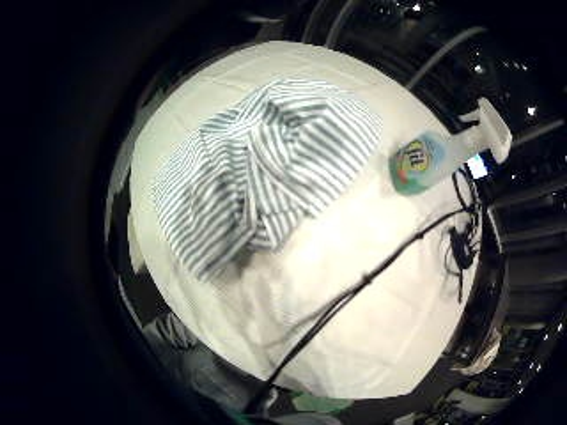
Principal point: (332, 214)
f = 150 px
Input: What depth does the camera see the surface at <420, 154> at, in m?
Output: 0.184 meters
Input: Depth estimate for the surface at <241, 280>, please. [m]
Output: 0.164 meters
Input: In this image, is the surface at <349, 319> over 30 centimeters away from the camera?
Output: No
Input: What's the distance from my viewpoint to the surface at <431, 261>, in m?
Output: 0.243 meters
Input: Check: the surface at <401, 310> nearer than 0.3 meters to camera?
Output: Yes
